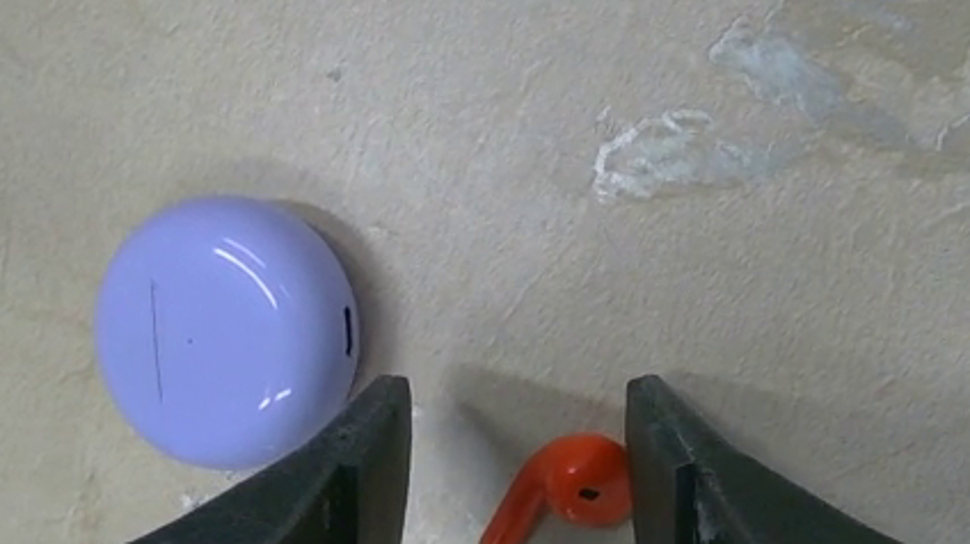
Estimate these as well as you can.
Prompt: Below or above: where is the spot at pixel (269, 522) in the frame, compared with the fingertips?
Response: Below.

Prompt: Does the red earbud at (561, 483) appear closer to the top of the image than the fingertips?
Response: No.

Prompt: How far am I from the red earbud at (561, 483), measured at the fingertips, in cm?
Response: 1.7 cm.

